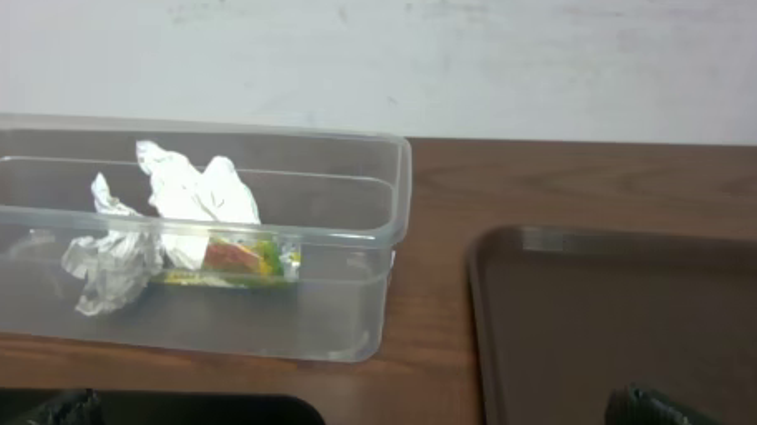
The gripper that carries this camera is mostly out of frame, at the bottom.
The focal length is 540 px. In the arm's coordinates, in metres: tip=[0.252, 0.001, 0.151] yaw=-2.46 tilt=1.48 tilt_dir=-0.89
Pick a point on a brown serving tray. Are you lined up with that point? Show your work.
Brown serving tray: at (732, 322)
Going straight down, the gripper lands: below the image
Offset right in the image ~ 0.261 m
Offset up in the image ~ 0.208 m
Image right, in the arm's axes = (cos(yaw), sin(yaw)) = (cos(-2.46), sin(-2.46)) = (-0.777, -0.630)
Image up, in the arm's axes = (-sin(yaw), cos(yaw)) = (0.630, -0.777)
Move = offset right * image right + offset up * image up = 0.261 * (-0.777, -0.630) + 0.208 * (0.630, -0.777) = (-0.072, -0.326) m
Target = tip + move = (0.252, 0.001) + (-0.072, -0.326) = (0.180, -0.325) m
Length of the move = sqrt((-0.072)**2 + (-0.326)**2) = 0.334 m
Lined up (within 0.02 m)? 0.334 >= 0.02, so no
